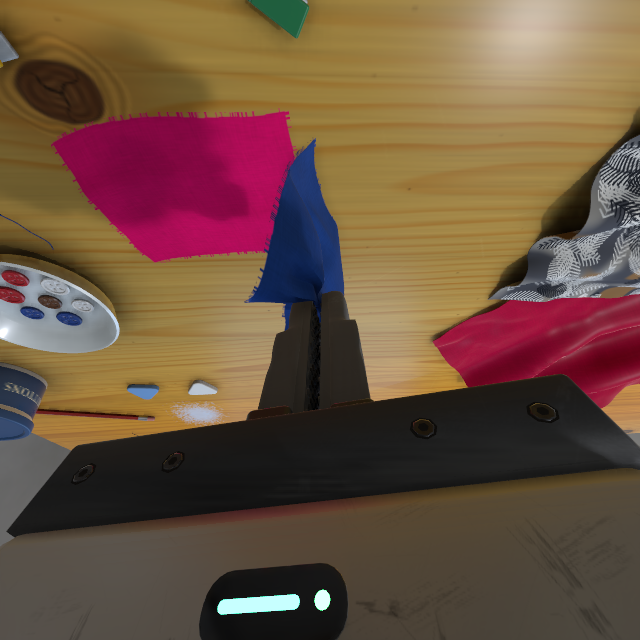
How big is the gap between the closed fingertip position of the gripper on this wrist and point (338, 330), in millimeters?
40

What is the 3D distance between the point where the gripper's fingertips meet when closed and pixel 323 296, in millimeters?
11

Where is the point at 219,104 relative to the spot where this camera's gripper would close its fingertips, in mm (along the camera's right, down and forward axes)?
(-55, -113, 14)

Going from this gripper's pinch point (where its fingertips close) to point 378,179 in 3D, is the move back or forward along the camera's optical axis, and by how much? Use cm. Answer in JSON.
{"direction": "forward", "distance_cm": 5.4}

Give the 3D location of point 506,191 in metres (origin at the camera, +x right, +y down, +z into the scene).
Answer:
(0.134, -0.092, 0.221)

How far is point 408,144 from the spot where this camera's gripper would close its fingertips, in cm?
12.4

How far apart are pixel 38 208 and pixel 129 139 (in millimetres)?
90

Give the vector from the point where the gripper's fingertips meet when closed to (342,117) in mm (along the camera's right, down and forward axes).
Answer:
(12, -112, 24)

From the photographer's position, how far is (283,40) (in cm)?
14.8

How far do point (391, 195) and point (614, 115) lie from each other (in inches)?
5.35

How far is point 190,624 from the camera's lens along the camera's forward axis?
0.128ft

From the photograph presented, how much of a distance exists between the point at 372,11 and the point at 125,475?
0.203 metres

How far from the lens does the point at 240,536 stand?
1.84 inches

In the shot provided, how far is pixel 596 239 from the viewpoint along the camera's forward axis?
260 mm

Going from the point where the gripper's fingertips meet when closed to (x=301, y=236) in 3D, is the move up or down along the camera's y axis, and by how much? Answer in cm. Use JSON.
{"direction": "up", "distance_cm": 2.9}

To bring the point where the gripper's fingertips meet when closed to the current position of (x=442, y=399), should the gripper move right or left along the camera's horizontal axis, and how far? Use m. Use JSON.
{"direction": "right", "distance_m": 0.024}

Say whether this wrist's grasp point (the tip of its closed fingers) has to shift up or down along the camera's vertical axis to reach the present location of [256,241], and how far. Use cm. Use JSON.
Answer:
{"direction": "up", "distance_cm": 5.6}

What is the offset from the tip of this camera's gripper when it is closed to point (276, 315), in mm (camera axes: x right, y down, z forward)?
(-45, 0, 162)

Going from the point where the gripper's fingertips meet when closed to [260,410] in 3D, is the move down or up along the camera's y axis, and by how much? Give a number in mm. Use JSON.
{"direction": "down", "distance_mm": 29}

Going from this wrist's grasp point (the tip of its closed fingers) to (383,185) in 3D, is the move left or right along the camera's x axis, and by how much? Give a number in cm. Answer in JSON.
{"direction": "right", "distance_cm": 4.3}
